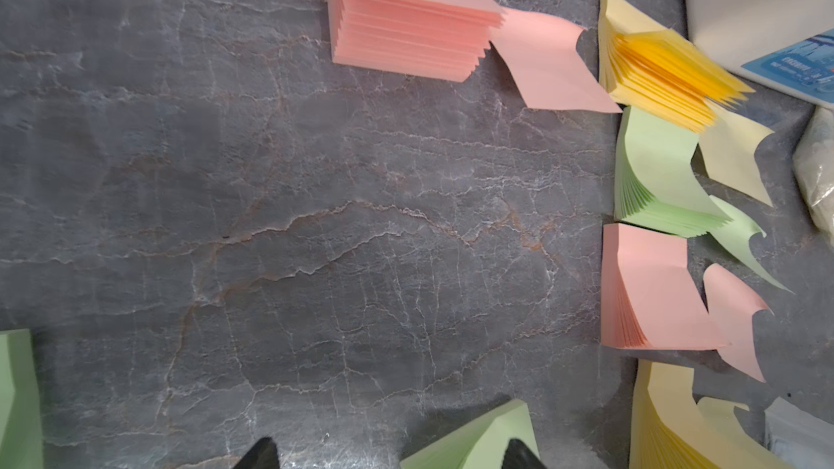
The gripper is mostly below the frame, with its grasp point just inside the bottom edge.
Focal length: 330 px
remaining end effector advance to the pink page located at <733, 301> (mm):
170
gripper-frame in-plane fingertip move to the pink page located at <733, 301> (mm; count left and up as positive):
(-288, -58)
